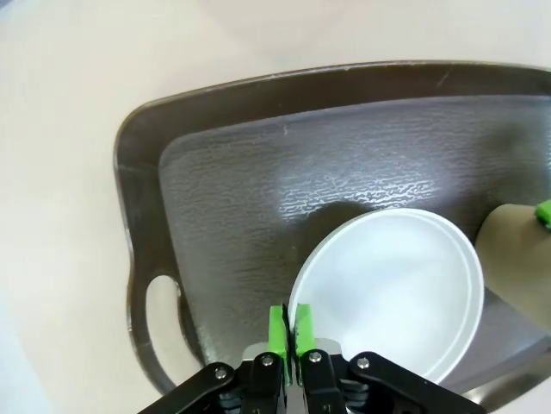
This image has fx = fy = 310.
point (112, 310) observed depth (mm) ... 183
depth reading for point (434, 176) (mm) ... 194
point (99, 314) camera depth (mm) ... 182
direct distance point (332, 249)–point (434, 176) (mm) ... 96
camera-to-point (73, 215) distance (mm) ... 172
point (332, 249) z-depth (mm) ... 164
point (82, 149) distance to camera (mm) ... 168
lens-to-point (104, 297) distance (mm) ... 181
